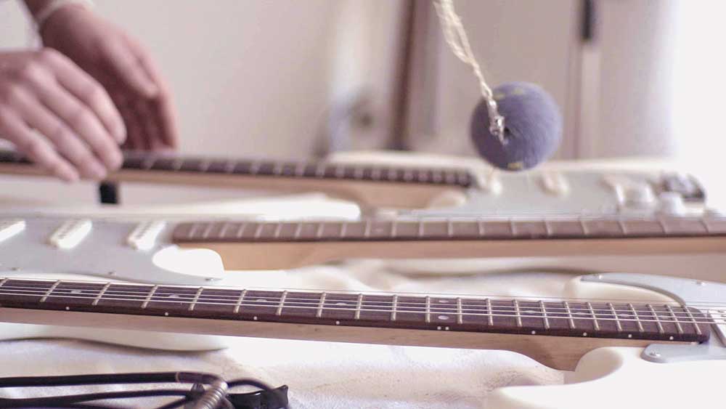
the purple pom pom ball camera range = 83.2 centimeters
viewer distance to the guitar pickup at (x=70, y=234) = 91.8 centimeters
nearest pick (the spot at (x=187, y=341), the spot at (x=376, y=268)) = The spot at (x=187, y=341)
